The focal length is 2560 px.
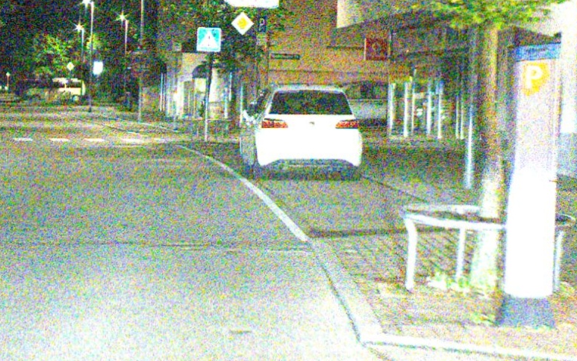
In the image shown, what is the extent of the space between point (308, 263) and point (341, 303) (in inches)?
157

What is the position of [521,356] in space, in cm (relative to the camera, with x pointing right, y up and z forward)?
(133, -101, 1481)

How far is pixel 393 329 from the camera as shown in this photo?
52.6ft

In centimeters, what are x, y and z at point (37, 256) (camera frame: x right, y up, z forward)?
(-226, -69, 2303)

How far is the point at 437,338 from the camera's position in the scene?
51.3ft

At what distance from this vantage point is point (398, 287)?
19.3m

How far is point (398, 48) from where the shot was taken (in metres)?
69.3

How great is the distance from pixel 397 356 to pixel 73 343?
2014 millimetres

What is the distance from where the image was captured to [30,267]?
21781 millimetres

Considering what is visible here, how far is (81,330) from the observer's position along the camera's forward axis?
1624 centimetres

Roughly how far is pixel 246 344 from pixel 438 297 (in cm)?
304

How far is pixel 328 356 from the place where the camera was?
15006 millimetres

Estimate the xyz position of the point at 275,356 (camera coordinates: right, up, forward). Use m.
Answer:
(-0.07, -1.01, 14.90)

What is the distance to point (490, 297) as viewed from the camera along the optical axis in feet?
60.1

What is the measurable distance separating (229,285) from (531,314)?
13.9 ft

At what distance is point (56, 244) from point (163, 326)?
8.52 m

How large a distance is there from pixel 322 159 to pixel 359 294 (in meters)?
22.5

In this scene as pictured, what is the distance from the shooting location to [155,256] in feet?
75.7
